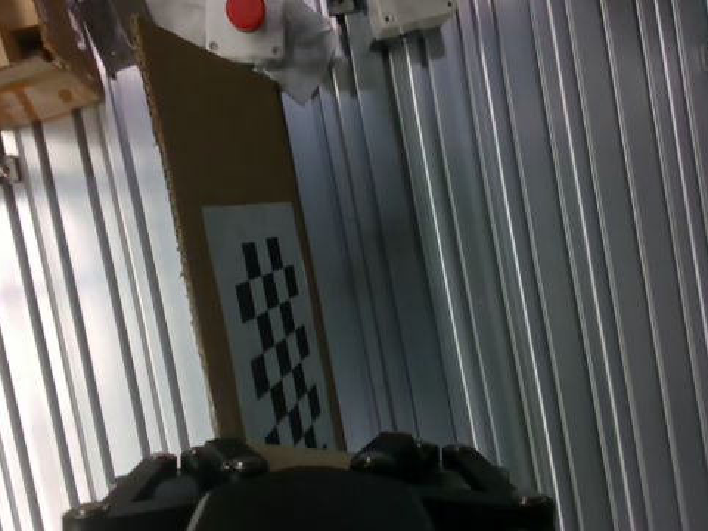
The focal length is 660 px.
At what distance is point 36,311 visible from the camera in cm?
66.0

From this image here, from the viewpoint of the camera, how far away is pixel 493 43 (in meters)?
0.712

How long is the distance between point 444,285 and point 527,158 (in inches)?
6.38

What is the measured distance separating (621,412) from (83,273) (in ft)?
1.952

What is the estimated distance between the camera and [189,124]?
0.463 metres

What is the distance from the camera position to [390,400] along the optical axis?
71.7 centimetres

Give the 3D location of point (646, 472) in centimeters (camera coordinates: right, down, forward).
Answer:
(32.3, 22.9, 76.1)

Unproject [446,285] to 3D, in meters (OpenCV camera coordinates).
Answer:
(0.099, 0.021, 0.719)

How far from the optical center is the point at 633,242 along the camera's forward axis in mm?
745

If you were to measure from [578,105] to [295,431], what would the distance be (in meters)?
0.455

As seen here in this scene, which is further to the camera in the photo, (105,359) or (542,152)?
(542,152)

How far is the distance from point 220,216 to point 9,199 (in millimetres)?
293

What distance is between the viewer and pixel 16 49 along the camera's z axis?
56.6 cm

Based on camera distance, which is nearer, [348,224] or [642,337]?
[348,224]

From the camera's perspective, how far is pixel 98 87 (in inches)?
24.74

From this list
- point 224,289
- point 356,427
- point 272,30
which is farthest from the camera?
point 356,427

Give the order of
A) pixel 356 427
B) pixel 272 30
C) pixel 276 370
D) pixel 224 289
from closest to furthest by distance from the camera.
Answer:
pixel 224 289
pixel 276 370
pixel 272 30
pixel 356 427

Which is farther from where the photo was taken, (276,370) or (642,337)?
(642,337)

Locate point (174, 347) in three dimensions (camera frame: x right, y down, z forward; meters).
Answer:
(-0.185, 0.085, 0.682)

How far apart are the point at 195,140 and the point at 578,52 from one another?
0.458 metres

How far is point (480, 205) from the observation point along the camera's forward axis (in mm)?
720

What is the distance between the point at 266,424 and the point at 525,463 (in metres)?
0.355

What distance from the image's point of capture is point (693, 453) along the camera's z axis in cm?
76.8
